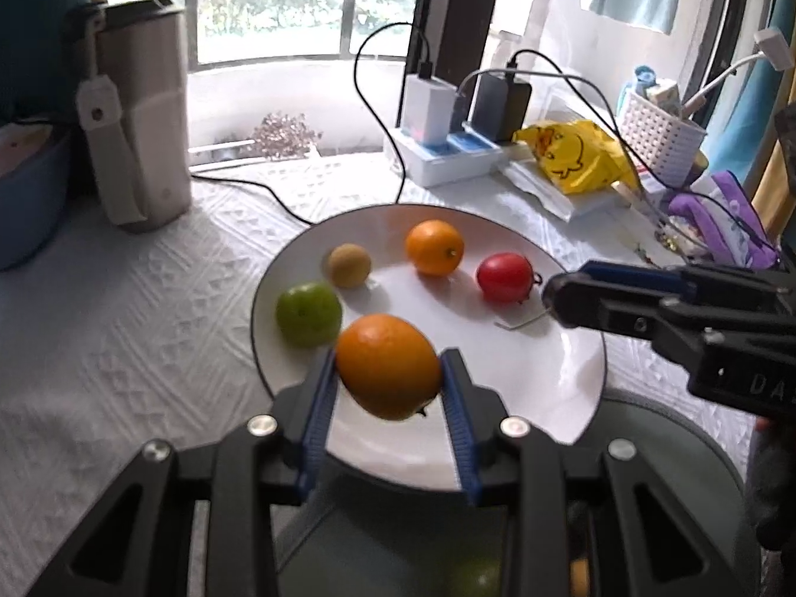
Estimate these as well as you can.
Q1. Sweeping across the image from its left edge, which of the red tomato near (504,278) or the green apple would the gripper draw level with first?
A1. The green apple

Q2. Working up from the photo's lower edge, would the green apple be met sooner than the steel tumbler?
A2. Yes

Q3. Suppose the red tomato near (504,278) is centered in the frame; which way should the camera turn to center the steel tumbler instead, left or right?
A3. Left

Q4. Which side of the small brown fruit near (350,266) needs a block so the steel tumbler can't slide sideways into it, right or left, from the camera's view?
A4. Left

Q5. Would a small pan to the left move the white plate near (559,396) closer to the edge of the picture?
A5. Yes

